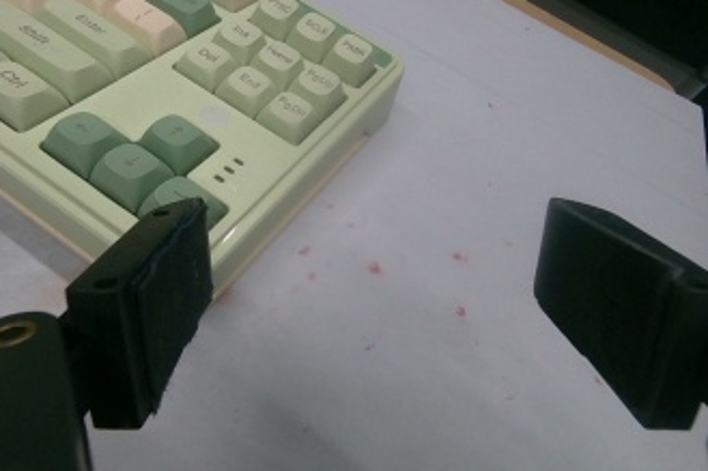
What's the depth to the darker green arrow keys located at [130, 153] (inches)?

Approx. 6 in

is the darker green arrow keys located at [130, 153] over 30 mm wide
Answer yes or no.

No

